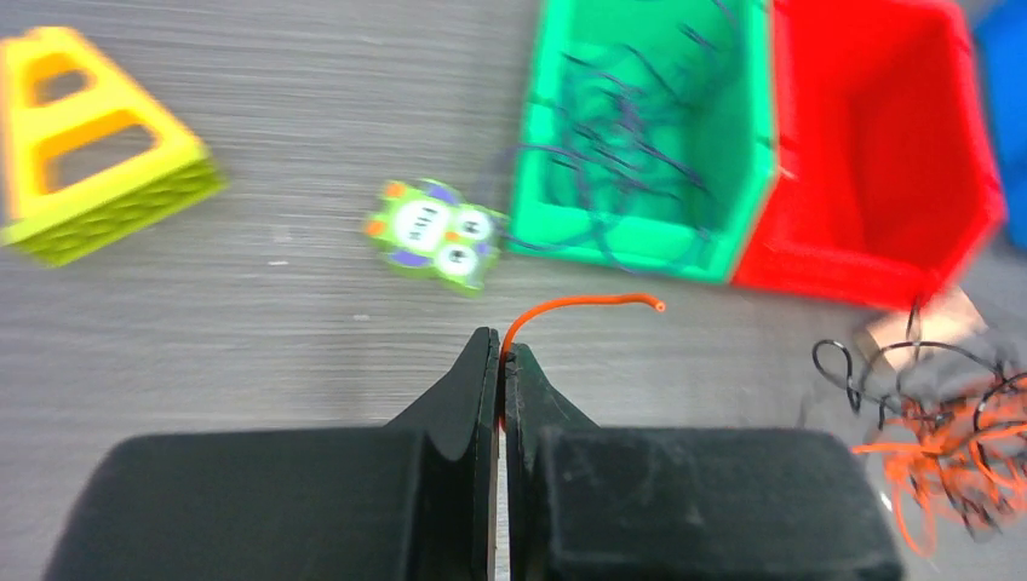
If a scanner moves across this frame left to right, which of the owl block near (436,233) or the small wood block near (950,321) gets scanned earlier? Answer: The owl block
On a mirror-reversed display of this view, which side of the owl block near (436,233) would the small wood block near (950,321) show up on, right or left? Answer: Left
